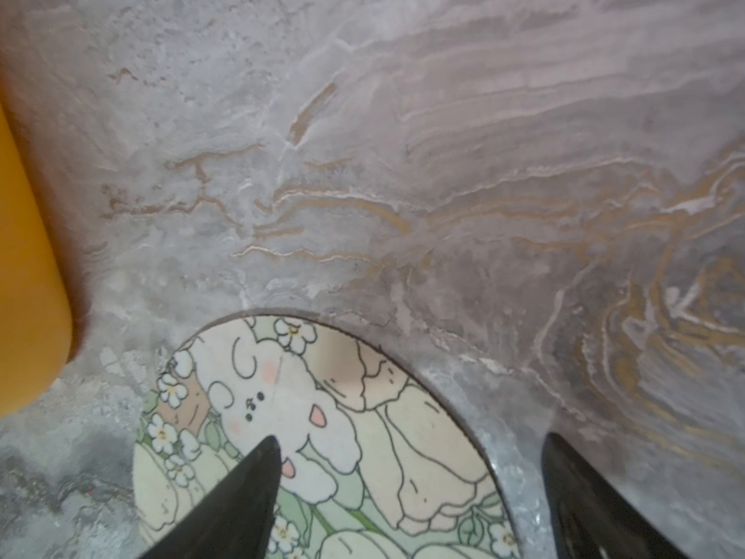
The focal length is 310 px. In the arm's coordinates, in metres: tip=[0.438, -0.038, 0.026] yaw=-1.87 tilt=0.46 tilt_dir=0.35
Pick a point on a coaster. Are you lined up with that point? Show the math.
Coaster: pixel (389, 487)
Spot straight below the gripper: (430, 427)
Error right in the image ≈ -0.015 m
Error up in the image ≈ -0.025 m
Image right, in the arm's axes = (cos(yaw), sin(yaw)) = (cos(-1.87), sin(-1.87)) = (-0.295, -0.956)
Image up, in the arm's axes = (-sin(yaw), cos(yaw)) = (0.956, -0.295)
Move = error right × image right + error up × image up = -0.015 × (-0.295, -0.956) + (-0.025) × (0.956, -0.295) = (-0.019, 0.022) m
Target = tip + move = (0.438, -0.038) + (-0.019, 0.022) = (0.419, -0.016) m
Distance to move = √((-0.019)² + 0.022²) = 0.029 m
Lined up (within 0.02 m)? 0.029 ≥ 0.02, so no
